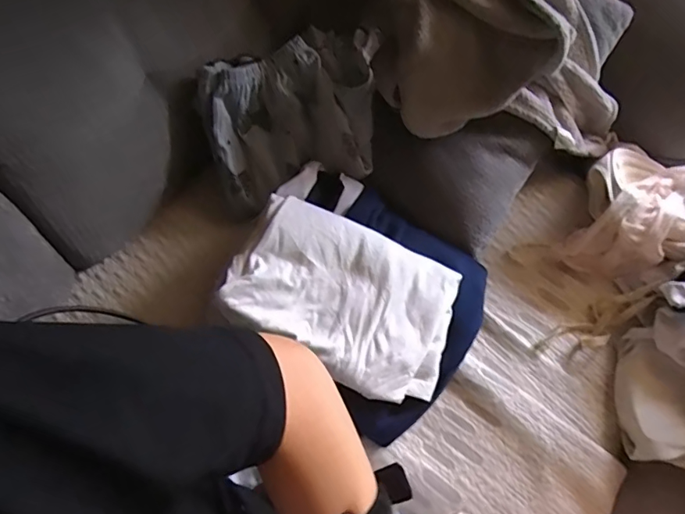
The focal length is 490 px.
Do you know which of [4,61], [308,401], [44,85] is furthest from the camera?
[44,85]

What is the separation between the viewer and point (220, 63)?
58.4cm

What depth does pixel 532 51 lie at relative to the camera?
1.742ft

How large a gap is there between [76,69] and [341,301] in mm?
333

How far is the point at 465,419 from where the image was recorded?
531mm

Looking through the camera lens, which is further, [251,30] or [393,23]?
[251,30]

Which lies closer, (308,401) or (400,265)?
(308,401)

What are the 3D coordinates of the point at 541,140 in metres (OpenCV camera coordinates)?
(0.253, -0.148, 0.626)

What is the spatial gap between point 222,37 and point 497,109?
14.05 inches

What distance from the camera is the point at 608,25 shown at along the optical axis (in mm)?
611

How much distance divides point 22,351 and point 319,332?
34.4 cm

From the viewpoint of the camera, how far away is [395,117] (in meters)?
0.607

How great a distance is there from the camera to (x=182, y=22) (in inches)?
20.43

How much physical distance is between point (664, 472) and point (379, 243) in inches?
14.85

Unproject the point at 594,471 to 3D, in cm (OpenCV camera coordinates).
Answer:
(25.8, 22.0, 50.5)

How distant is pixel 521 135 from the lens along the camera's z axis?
24.23 inches

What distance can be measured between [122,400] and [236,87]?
486 mm

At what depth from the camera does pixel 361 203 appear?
58.4 centimetres

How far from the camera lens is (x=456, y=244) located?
2.018ft

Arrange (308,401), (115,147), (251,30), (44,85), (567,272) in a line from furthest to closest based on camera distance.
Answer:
(251,30), (567,272), (115,147), (44,85), (308,401)

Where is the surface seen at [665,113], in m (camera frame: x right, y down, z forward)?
(0.464, -0.206, 0.709)

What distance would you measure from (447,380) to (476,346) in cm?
6.6

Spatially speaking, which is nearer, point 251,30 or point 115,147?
point 115,147
